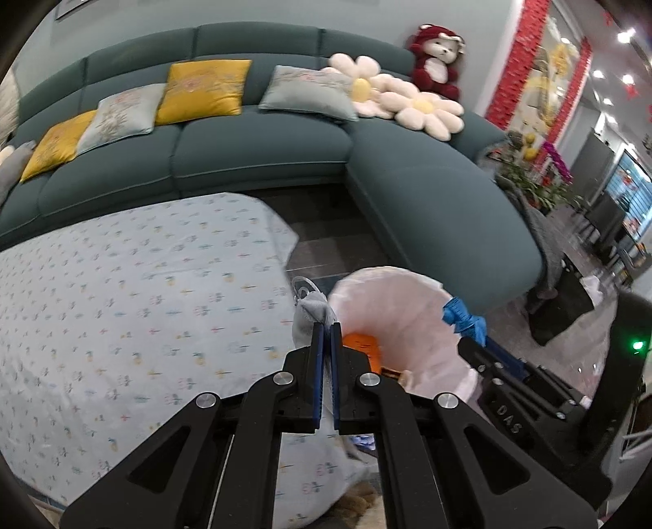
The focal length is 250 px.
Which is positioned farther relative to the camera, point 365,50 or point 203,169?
point 365,50

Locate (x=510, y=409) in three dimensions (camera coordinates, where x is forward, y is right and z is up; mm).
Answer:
(83, 91, -72)

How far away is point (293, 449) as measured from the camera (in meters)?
0.226

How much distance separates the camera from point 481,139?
1094 mm

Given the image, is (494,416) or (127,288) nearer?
(494,416)

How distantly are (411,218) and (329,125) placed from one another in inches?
23.00

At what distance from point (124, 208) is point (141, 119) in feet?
1.270

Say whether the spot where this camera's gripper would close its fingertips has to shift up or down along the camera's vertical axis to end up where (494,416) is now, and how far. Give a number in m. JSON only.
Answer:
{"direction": "down", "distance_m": 0.044}

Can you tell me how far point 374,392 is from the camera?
7.0cm

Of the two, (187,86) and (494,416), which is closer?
(494,416)

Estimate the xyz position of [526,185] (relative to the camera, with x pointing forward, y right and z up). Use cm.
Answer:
(133.8, 146.3, 58.0)

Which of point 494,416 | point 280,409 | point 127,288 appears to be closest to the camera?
point 280,409

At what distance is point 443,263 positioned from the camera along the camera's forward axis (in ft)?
1.900

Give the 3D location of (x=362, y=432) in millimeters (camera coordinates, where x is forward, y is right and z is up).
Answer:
(65, 11, -52)

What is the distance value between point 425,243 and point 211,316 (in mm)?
533

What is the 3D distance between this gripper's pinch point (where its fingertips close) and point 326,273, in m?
0.832

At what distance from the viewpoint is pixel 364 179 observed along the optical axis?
2.753 ft

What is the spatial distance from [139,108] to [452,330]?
4.321 feet

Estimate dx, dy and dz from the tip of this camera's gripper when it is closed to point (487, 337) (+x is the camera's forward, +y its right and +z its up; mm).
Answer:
(46, 137, -28)

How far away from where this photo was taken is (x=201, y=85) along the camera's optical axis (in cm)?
78.6

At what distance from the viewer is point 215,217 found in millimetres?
438

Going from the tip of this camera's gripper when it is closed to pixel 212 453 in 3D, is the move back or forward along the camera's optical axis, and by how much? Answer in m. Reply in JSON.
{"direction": "back", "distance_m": 0.083}

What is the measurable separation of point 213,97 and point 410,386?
3.916 ft

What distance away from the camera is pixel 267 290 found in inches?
14.15

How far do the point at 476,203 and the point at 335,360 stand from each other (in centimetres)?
85.2

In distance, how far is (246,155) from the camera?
0.796 m

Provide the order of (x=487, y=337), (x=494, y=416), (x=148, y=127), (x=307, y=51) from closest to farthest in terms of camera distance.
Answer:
(x=494, y=416) < (x=487, y=337) < (x=148, y=127) < (x=307, y=51)
